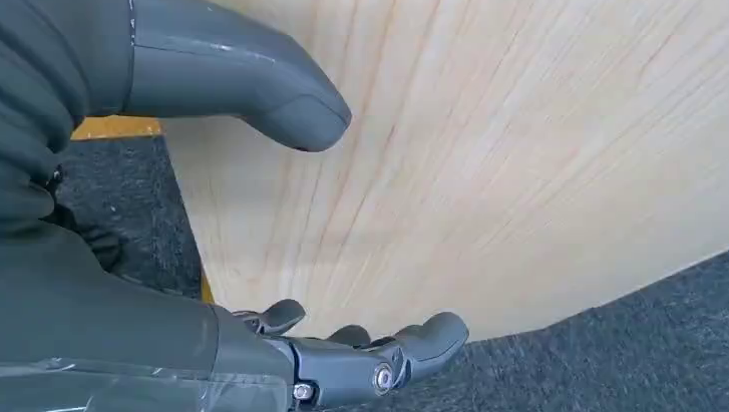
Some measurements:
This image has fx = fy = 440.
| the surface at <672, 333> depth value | 106 cm. |
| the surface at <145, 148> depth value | 82 cm. |
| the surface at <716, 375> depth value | 104 cm. |
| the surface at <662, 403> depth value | 96 cm. |
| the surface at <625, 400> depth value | 94 cm. |
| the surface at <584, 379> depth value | 93 cm. |
